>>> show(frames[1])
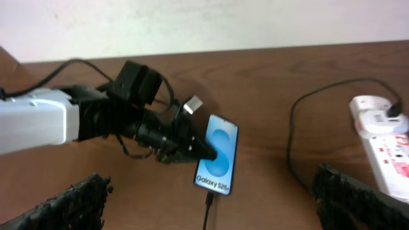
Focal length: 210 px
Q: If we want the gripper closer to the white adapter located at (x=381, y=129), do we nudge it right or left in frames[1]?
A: right
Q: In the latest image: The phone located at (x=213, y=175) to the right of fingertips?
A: Yes.
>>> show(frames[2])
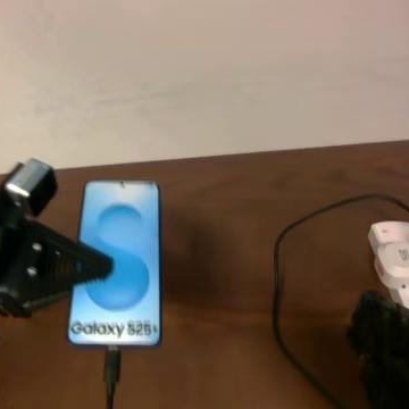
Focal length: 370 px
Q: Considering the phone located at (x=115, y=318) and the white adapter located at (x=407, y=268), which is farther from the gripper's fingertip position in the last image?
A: white adapter
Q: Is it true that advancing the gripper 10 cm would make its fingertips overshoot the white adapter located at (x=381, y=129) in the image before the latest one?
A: No.
